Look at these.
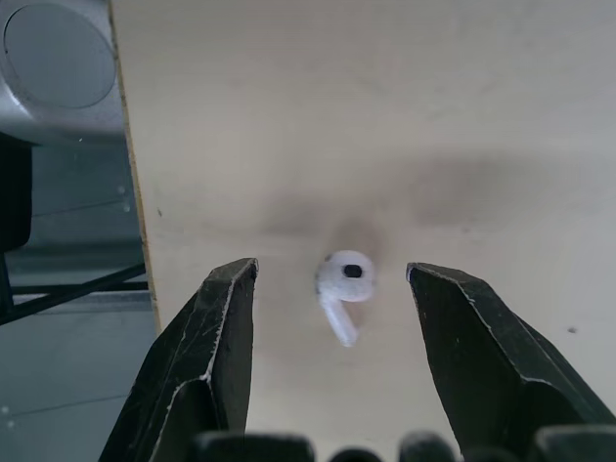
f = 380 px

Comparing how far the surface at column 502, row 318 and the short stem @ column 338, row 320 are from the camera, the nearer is the surface at column 502, row 318.
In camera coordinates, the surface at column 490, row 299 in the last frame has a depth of three inches.
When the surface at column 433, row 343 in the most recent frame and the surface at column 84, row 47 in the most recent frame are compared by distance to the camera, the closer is the surface at column 433, row 343 in the most recent frame.
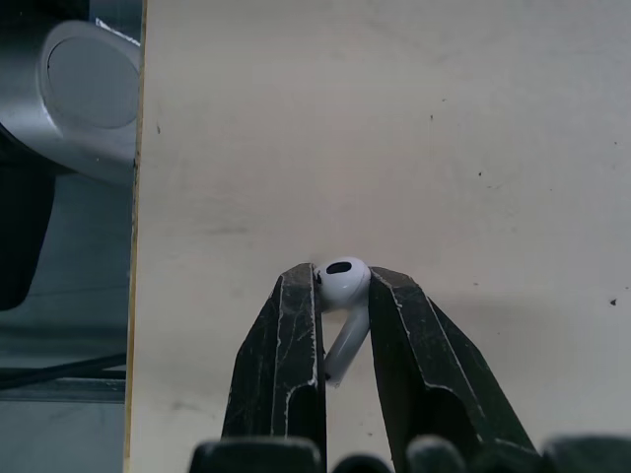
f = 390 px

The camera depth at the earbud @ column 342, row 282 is four inches.
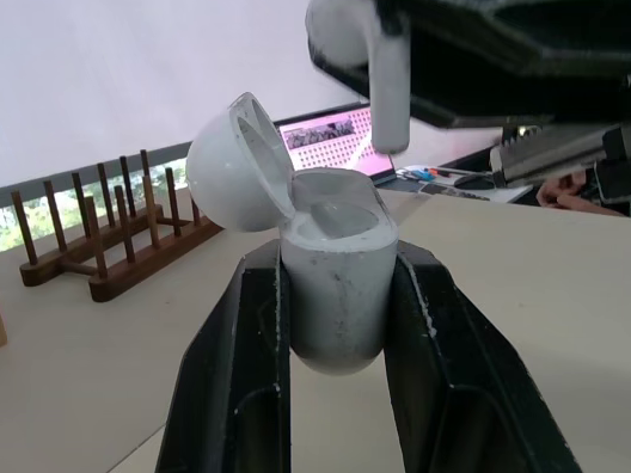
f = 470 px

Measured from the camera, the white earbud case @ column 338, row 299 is three inches away.
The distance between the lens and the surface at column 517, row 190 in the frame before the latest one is four inches.
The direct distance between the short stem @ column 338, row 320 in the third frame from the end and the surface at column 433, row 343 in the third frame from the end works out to one inch.
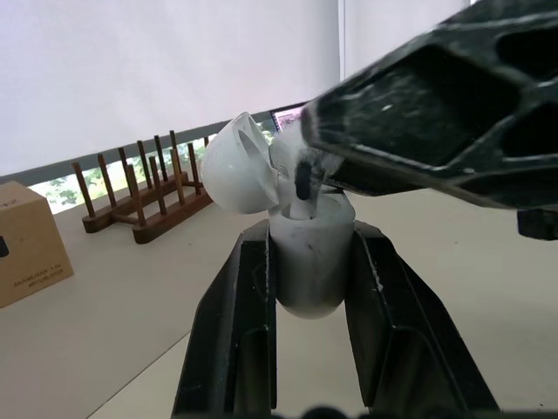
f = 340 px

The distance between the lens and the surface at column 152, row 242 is sixteen inches.
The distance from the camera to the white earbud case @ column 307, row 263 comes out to three inches.
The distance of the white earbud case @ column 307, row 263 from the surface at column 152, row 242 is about fourteen inches.
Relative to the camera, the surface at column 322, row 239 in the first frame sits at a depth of four inches.
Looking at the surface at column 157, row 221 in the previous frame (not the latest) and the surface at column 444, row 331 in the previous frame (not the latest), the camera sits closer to the surface at column 444, row 331 in the previous frame (not the latest).
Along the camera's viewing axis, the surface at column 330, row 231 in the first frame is four inches out.
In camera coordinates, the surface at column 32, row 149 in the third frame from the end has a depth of nine inches.
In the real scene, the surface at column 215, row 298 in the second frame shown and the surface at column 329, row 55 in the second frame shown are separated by three inches, point to point.
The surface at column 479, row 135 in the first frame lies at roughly four inches from the camera.
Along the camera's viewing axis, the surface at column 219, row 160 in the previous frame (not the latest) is three inches out.
